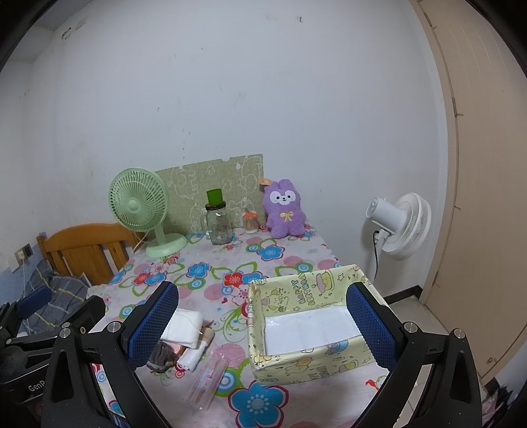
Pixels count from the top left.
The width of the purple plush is 0.124 m.
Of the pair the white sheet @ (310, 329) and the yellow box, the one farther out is the white sheet.
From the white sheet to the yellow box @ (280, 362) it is 0.147 m.
